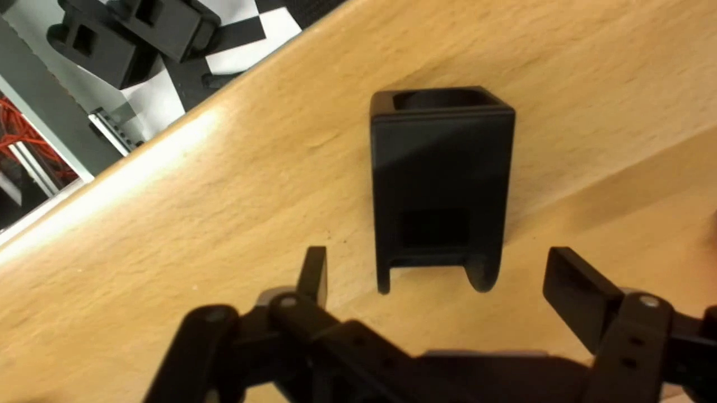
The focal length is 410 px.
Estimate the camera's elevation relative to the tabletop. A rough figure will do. about 17 centimeters
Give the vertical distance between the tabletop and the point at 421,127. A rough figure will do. about 4 centimeters
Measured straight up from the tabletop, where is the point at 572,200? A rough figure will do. about 0 centimeters
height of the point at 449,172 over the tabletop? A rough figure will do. about 4 centimeters
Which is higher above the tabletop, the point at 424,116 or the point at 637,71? the point at 424,116
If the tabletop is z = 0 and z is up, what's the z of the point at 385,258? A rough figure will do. about 4 centimeters
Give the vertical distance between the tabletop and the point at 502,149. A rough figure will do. about 4 centimeters
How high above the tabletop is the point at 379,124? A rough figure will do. about 4 centimeters
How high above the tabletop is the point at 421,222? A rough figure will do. about 4 centimeters
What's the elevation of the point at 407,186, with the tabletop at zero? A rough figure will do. about 4 centimeters
